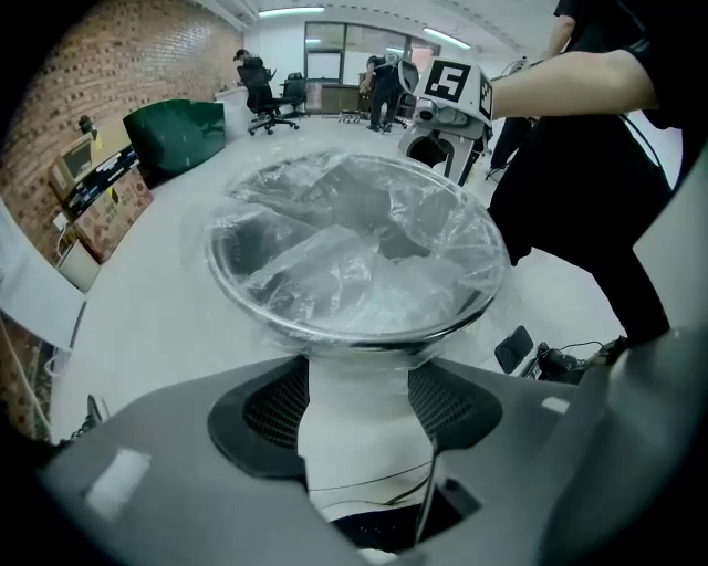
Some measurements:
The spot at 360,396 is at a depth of 29 centimetres.
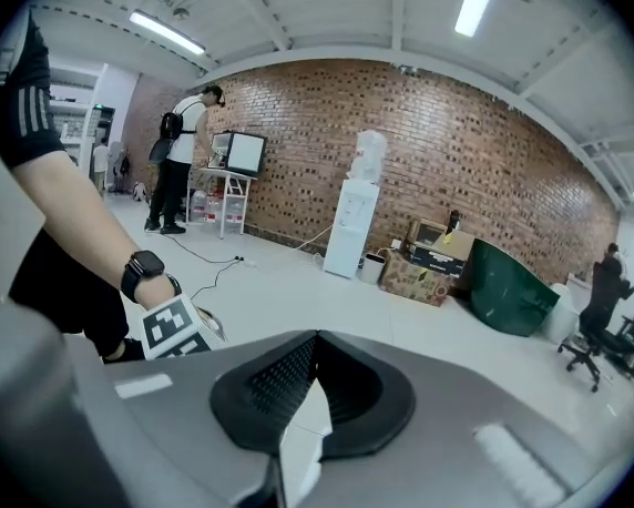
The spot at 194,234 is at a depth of 168 centimetres.
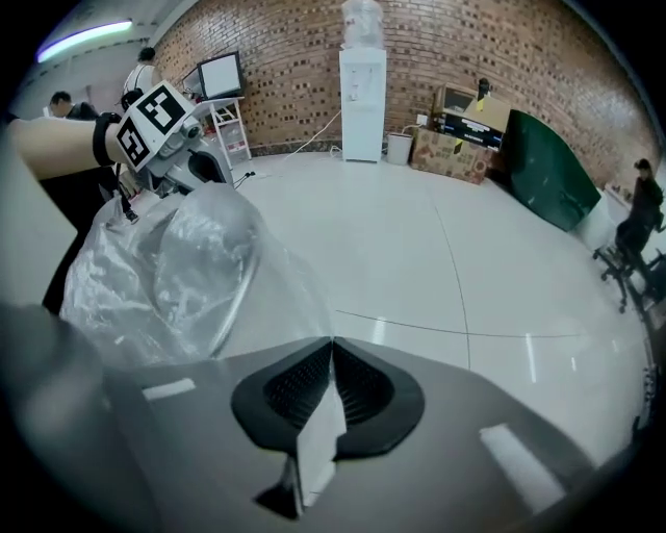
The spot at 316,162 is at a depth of 117 centimetres.
